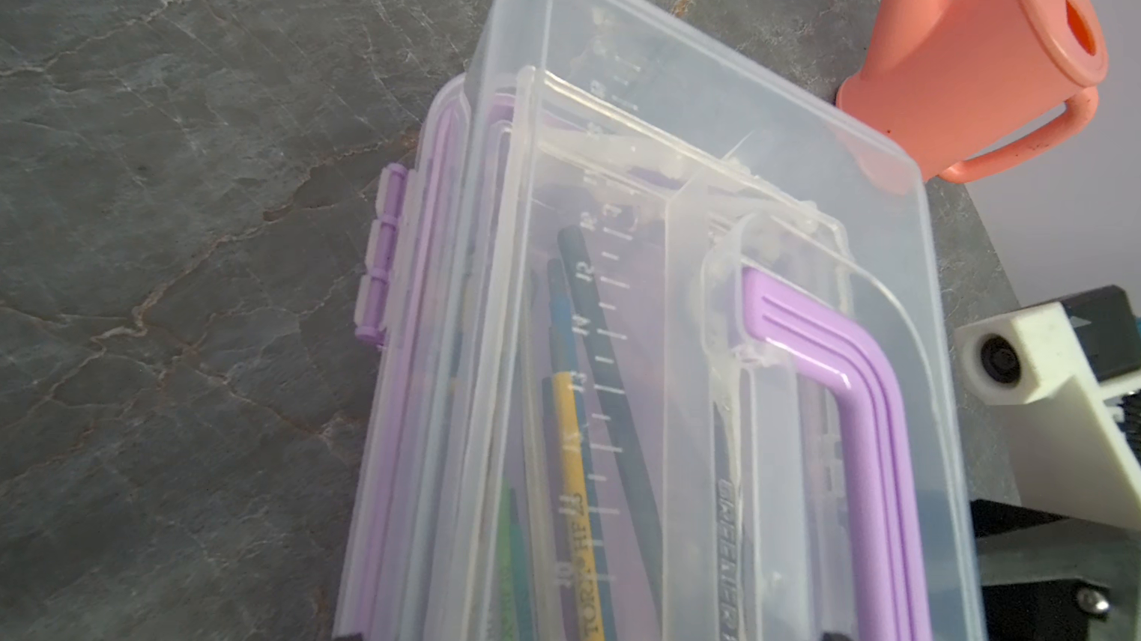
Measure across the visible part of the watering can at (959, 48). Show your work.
Actual span: about 14.9 cm
Edges: (877, 16), (1097, 102)
Span in pixels = sqrt((1097 - 877)^2 + (102 - 16)^2) = 236 px
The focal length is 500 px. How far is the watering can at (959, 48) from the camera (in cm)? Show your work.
Depth = focal length * actual span / span in pixels = 500 * 14.9 / 236 = 31.6 cm
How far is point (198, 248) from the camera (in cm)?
18.0
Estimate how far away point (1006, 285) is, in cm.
44.0
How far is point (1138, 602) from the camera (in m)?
0.124
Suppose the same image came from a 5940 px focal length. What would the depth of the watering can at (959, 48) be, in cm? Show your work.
Depth = focal length * actual span / span in pixels = 5940 * 14.9 / 236 = 375.0 cm
